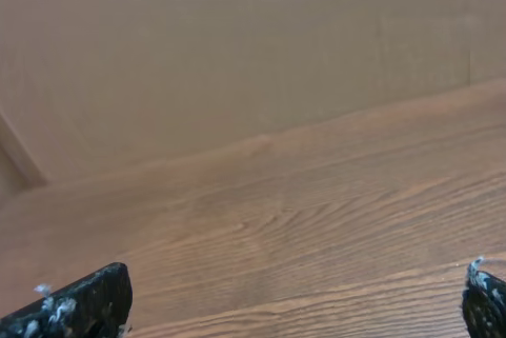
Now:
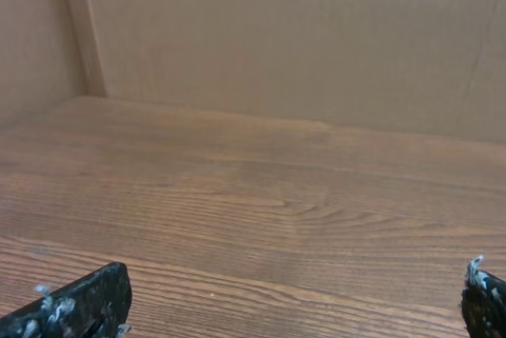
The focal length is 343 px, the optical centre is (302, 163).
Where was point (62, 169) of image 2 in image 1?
[15, 273]
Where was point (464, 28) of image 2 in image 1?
[358, 3]
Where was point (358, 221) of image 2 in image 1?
[317, 216]
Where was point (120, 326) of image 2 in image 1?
on the gripper
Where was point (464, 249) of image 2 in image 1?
[421, 205]
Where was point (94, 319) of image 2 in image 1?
on the gripper
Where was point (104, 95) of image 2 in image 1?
[44, 183]
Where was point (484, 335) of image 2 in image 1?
on the gripper
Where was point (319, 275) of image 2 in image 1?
[291, 282]
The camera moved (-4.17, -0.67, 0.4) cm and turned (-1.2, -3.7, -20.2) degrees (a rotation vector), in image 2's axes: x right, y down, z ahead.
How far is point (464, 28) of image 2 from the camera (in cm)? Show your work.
Match in image 1: (358, 3)
Lens distortion: small
Corrected for the turn = (358, 3) rotated by (1.2, 3.7, 20.2) degrees = (436, 25)
Parallax in x = 436 − 464 = -28 px
Pixels from centre = 436 − 302 = 134 px
Depth = (focal length × move right − pixels from centre × move ahead) / parallax = (343 × (-4.17) − 134 × 0.4) / (-28) = (-1430.31 − 53.6) / (-28) = -1483.91 / (-28) = 53.0 cm
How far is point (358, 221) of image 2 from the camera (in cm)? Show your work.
Match in image 1: (317, 216)
Lens distortion: small
Corrected for the turn = (317, 216) rotated by (1.2, 3.7, 20.2) degrees = (321, 215)
Parallax in x = 321 − 358 = -37 px
Pixels from centre = 321 − 302 = 19 px
Depth = (focal length × move right − pixels from centre × move ahead) / parallax = (343 × (-4.17) − 19 × 0.4) / (-37) = (-1430.31 − 7.6) / (-37) = -1437.91 / (-37) = 38.9 cm
